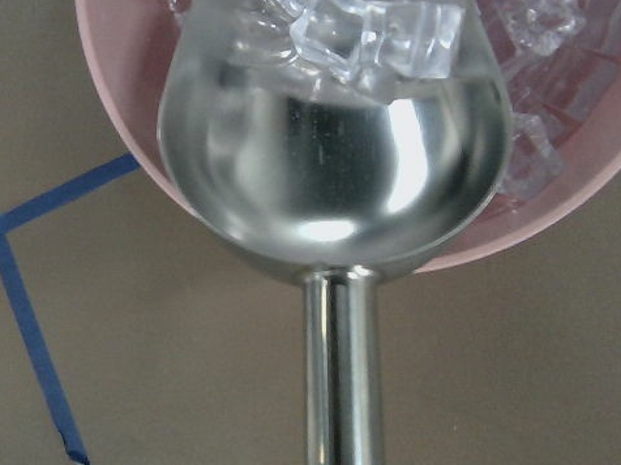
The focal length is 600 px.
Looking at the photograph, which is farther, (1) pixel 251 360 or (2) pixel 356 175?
(1) pixel 251 360

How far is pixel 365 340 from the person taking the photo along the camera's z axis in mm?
129

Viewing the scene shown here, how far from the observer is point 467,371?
271mm

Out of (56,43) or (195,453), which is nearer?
(195,453)

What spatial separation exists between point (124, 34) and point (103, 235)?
0.107 metres

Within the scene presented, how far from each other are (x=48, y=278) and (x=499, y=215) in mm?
216

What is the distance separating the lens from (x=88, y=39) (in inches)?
8.01

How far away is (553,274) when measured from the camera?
271 millimetres

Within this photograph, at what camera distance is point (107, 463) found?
284 millimetres

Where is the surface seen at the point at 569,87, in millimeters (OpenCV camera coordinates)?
(91, -51, 215)

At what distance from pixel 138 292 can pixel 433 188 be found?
0.602ft

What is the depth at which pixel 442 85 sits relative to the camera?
0.155m

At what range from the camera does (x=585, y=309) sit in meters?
0.268

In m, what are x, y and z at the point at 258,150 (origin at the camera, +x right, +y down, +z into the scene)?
(-0.013, -0.021, 0.151)

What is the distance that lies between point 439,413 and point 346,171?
16.3 centimetres

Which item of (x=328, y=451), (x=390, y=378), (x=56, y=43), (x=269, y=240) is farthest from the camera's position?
(x=56, y=43)

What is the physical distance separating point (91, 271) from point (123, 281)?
0.056ft

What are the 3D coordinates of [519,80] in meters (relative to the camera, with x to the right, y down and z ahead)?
(0.076, -0.055, 0.220)

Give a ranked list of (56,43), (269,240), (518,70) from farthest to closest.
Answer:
(56,43)
(518,70)
(269,240)

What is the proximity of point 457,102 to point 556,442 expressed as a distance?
0.179 metres

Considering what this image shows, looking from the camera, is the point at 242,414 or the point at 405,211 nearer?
the point at 405,211

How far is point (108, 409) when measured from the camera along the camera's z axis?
0.286 m

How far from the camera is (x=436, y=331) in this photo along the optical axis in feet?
0.898
